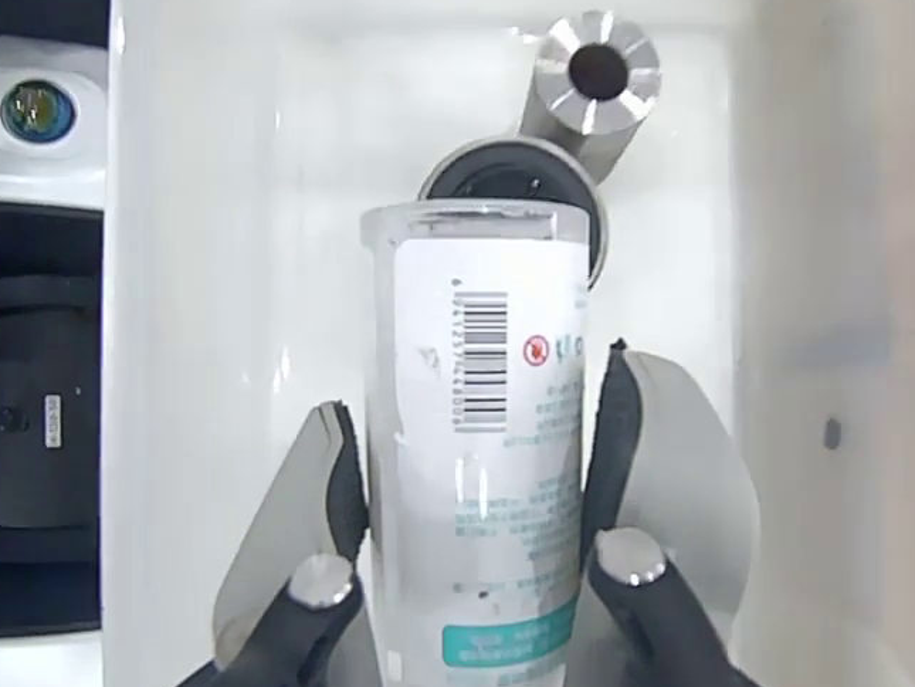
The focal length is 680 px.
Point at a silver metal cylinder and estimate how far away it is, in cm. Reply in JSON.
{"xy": [596, 83], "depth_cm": 20.1}
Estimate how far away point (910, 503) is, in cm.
16.6
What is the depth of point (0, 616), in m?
0.474
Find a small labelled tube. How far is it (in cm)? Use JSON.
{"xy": [475, 379], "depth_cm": 10.4}
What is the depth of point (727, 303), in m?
0.250
